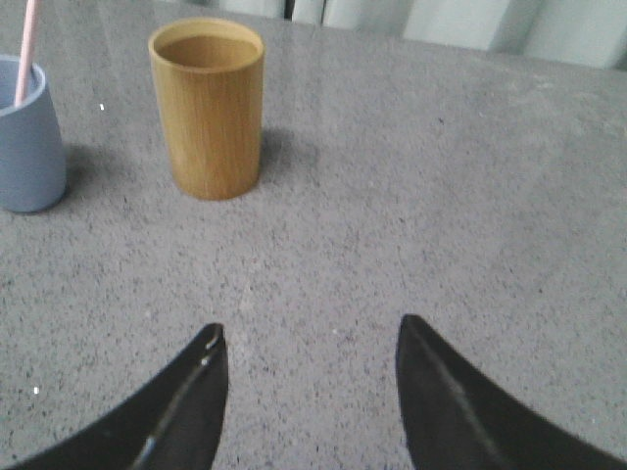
Operator: Along the tool's pointing axis, how far past the tip is the chopstick at x=26, y=51? Use cm.
Robot: about 24.3 cm
Operator: From the wrist cam's point of view, where is the chopstick at x=26, y=51 relative to the gripper's aim, horizontally and vertically? Use cm.
Robot: left: 19.3 cm, up: 6.5 cm
